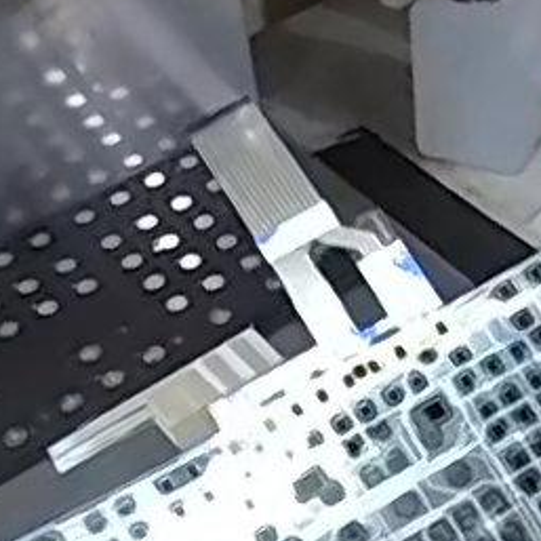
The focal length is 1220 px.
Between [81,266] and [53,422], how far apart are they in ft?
0.304

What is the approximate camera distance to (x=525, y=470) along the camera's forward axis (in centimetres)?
36.9

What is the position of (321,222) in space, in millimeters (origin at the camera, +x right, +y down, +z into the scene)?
(17, -16, 410)

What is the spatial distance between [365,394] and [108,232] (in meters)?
0.220

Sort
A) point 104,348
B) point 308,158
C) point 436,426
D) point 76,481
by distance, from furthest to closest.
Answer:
point 308,158 > point 104,348 > point 76,481 > point 436,426

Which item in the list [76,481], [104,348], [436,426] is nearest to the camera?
[436,426]

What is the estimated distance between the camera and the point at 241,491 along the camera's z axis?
0.374 metres

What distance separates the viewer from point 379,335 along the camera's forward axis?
391 mm

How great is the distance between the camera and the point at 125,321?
0.520 m

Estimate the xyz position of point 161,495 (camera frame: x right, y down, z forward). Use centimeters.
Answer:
(-3.4, 6.9, 37.5)

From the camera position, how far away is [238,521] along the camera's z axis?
0.370 meters

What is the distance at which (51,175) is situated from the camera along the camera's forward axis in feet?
1.984

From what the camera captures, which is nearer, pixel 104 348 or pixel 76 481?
pixel 76 481

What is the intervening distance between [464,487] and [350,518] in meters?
0.037

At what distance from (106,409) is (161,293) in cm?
6.5

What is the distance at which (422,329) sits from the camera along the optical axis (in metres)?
0.389

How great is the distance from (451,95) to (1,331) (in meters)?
0.225

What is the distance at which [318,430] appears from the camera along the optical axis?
380mm

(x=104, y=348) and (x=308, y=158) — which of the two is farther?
(x=308, y=158)

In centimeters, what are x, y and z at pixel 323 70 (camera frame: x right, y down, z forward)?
(2.8, -10.3, 64.6)

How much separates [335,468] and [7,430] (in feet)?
0.540

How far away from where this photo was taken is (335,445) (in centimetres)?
37.8
